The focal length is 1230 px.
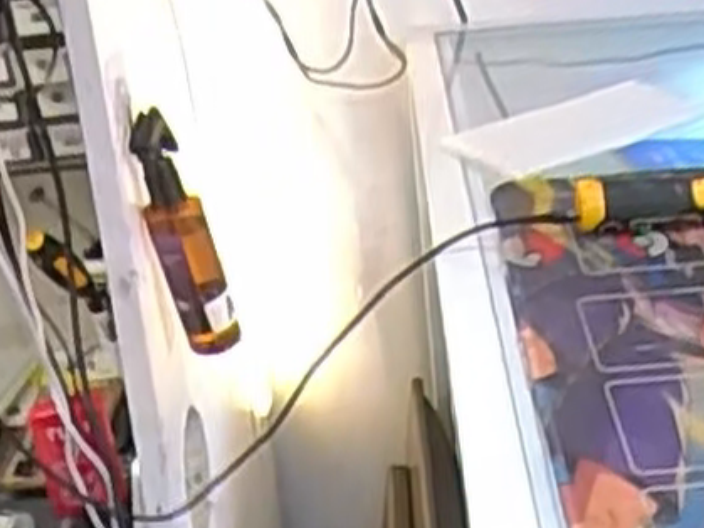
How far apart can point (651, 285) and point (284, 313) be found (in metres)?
0.681

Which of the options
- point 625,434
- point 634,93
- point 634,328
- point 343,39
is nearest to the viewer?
point 625,434

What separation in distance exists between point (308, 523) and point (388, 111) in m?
0.533

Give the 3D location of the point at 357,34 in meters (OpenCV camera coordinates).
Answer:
(0.005, -0.199, 1.083)

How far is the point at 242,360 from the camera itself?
130.4 centimetres

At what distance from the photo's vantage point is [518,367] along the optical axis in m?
0.602

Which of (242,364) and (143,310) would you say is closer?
(143,310)

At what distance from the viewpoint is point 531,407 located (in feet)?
1.859

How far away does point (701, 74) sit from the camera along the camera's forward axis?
3.584 ft

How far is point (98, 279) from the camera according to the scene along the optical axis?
1.065 metres

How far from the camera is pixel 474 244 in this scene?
71.0 centimetres

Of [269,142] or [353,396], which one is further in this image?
[353,396]

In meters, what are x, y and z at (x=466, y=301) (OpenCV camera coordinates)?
(0.064, 0.021, 0.689)

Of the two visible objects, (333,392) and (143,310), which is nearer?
(143,310)

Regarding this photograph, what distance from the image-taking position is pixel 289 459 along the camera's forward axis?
4.556 feet

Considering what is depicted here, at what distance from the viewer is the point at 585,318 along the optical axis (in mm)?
630

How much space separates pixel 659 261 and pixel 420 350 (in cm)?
54.1

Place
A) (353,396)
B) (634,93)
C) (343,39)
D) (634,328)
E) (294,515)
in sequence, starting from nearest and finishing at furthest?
(634,328), (634,93), (343,39), (353,396), (294,515)

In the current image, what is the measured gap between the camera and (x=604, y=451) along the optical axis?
20.86 inches

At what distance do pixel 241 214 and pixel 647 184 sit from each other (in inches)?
23.26

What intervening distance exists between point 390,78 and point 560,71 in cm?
15.5

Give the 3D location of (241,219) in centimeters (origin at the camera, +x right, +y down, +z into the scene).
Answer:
(-10.8, -4.4, 122.9)

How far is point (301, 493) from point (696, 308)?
0.846 meters
